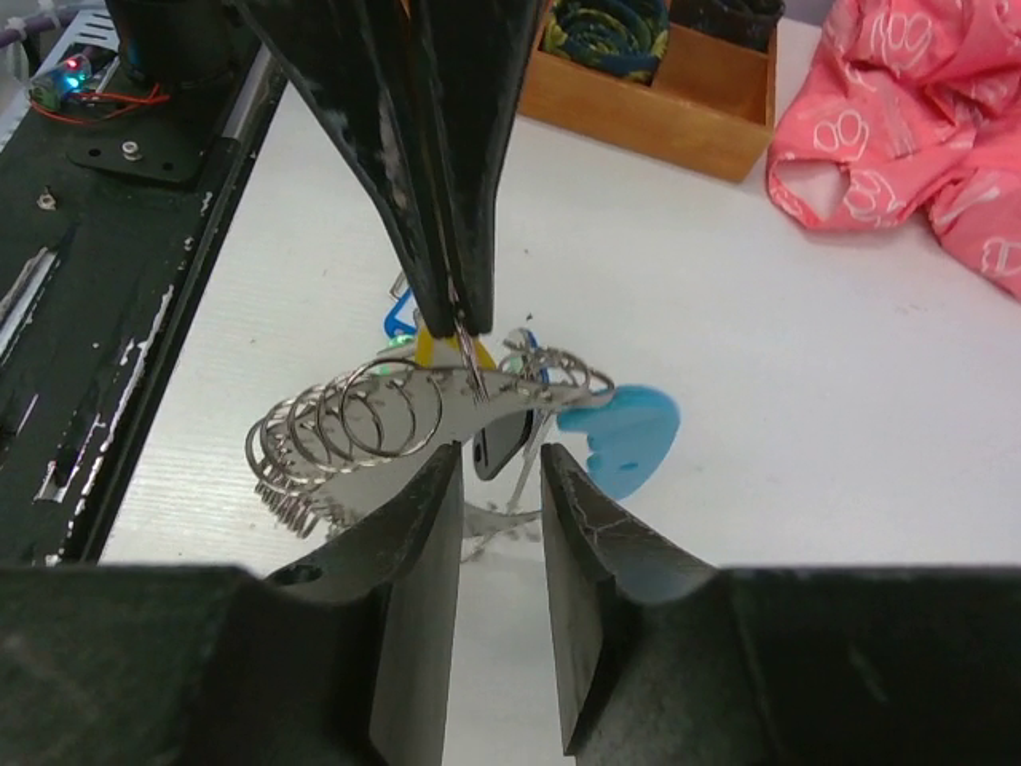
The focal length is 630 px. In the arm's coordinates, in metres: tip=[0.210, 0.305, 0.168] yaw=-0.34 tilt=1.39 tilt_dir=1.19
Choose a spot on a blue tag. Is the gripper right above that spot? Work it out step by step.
Blue tag: at (632, 430)
Going straight down, the gripper lands at: (431, 584)
Offset right in the image ≈ 0.040 m
Offset up in the image ≈ 0.016 m
Image right, in the arm's axes = (cos(yaw), sin(yaw)) = (cos(-0.34), sin(-0.34)) = (0.943, -0.333)
Image up, in the arm's axes = (-sin(yaw), cos(yaw)) = (0.333, 0.943)
Move = offset right × image right + offset up × image up = 0.040 × (0.943, -0.333) + 0.016 × (0.333, 0.943) = (0.043, 0.002) m
Goal = tip + move = (0.210, 0.305) + (0.043, 0.002) = (0.253, 0.307) m
Length of the move = √(0.043² + 0.002²) = 0.043 m
Lined up (within 0.02 m)? 0.043 ≥ 0.02, so no
